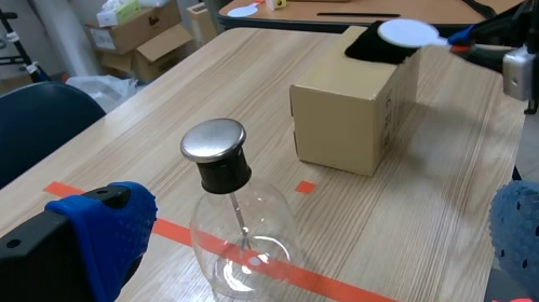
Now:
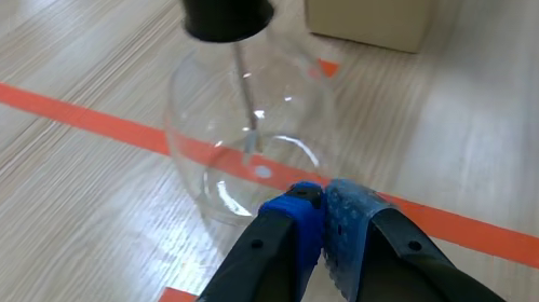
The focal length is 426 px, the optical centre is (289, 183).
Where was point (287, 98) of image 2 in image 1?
[262, 220]
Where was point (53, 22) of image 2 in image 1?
[124, 147]
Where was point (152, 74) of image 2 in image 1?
[189, 189]
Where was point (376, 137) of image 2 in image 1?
[333, 239]
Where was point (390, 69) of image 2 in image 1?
[351, 189]
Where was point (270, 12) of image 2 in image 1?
[249, 174]
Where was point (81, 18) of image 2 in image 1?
[143, 145]
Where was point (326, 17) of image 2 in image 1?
[309, 151]
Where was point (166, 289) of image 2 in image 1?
out of view
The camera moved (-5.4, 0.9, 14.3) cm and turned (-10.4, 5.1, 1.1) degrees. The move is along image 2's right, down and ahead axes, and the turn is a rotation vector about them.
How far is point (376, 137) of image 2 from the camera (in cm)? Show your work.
Same point in image 1: (333, 239)
Lens distortion: small
Without the rotation = (333, 239) rotated by (10.4, -5.1, -1.1) degrees = (295, 161)
Shift in x = 295 - 376 = -81 px
Pixels from centre = 295 - 289 = 6 px
Depth = (focal length * move right - pixels from centre * move ahead) / shift = (426 * (-5.4) - 6 * 14.3) / (-81) = (-2300.4 - 85.8) / (-81) = -2386.2 / (-81) = 29.5 cm
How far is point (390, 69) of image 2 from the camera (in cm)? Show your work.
Same point in image 1: (351, 189)
Lens distortion: small
Without the rotation = (351, 189) rotated by (10.4, -5.1, -1.1) degrees = (313, 110)
Shift in x = 313 - 390 = -77 px
Pixels from centre = 313 - 289 = 24 px
Depth = (focal length * move right - pixels from centre * move ahead) / shift = (426 * (-5.4) - 24 * 14.3) / (-77) = (-2300.4 - 343.2) / (-77) = -2643.6 / (-77) = 34.3 cm
